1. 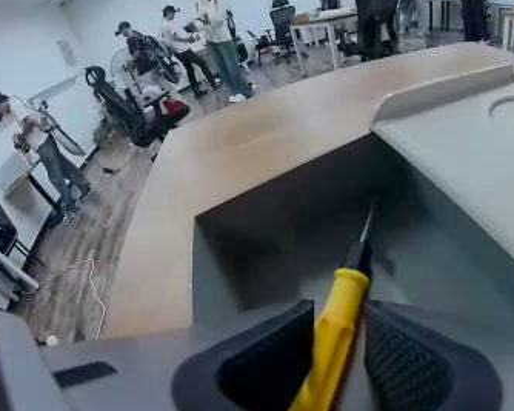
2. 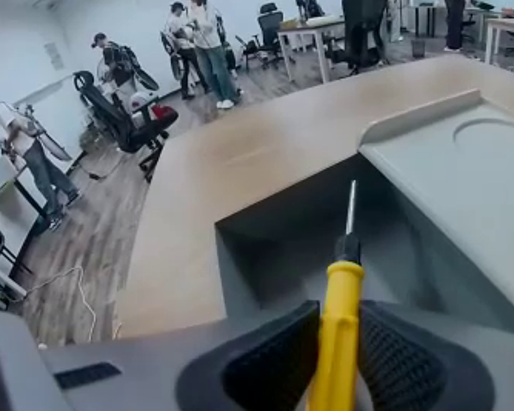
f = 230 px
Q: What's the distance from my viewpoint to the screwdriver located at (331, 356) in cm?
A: Approximately 9.0 centimetres
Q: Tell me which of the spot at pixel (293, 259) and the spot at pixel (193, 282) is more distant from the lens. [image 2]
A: The spot at pixel (193, 282)
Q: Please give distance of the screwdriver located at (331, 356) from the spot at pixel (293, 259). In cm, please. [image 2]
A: Approximately 10.5 centimetres
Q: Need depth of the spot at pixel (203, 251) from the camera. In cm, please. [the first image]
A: Approximately 14.0 centimetres
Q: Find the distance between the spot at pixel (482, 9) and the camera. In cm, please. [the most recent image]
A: Approximately 191.1 centimetres
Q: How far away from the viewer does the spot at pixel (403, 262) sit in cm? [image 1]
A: Approximately 12.2 centimetres
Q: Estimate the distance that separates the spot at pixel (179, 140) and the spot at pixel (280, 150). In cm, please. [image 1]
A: Approximately 24.0 centimetres
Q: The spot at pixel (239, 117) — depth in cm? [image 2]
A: Approximately 48.4 centimetres
